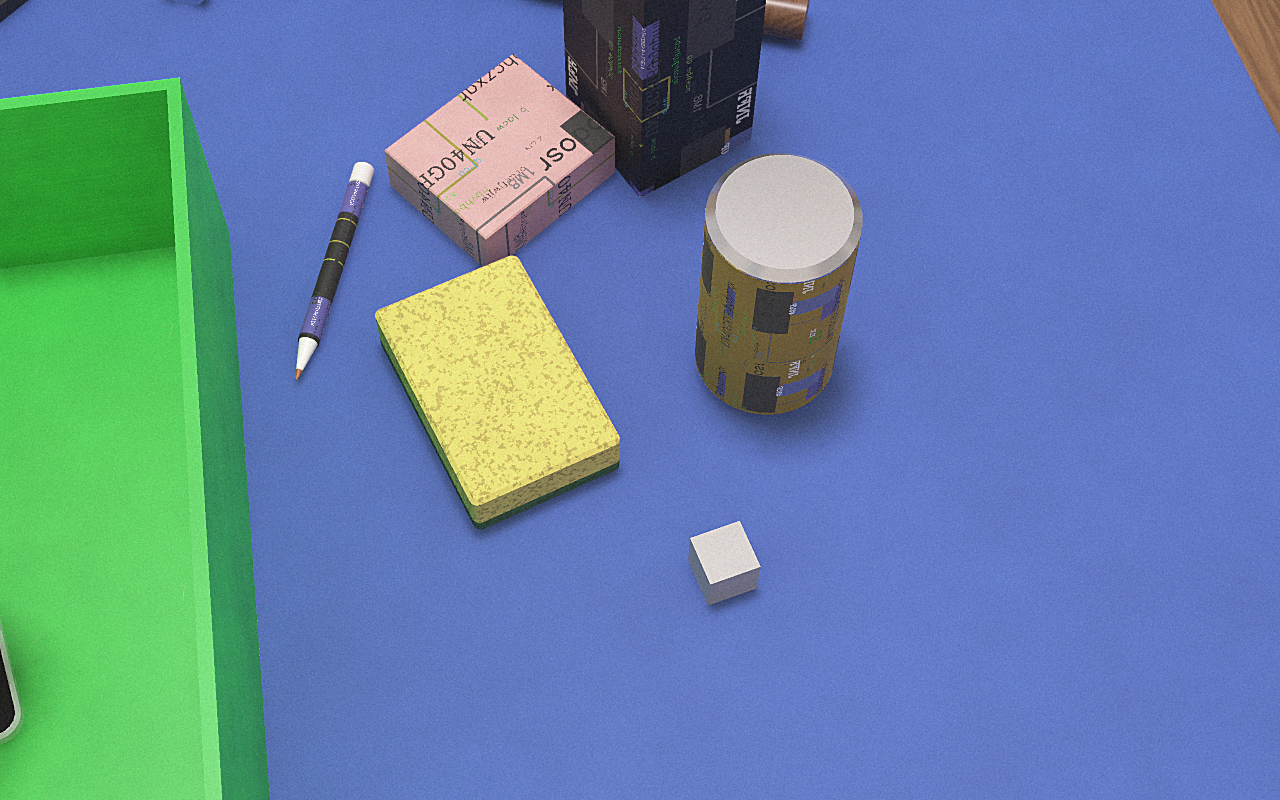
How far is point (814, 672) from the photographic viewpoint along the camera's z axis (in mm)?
803

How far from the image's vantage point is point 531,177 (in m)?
0.89

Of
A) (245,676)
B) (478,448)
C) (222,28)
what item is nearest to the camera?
(245,676)

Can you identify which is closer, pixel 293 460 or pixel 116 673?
pixel 116 673

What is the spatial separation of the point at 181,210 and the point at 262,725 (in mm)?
219

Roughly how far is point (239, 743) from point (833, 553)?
0.28m

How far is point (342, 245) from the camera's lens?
896mm

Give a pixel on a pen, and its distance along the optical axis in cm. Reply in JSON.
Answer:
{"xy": [333, 263], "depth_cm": 89.0}

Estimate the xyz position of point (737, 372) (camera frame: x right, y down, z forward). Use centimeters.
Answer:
(4.4, -1.2, 83.2)

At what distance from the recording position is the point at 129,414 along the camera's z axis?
0.86m

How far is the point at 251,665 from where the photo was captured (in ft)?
2.54

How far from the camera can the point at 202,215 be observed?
2.678 feet

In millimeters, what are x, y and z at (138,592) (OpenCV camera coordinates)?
(-220, 85, 814)

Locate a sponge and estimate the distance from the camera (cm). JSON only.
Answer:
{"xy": [498, 391], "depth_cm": 83.7}

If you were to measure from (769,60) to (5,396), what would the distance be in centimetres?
41.7

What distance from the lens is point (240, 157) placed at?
932 mm

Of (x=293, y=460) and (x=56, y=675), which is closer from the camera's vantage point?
(x=56, y=675)

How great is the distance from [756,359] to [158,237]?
11.82 inches

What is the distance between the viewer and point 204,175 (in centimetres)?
84.3
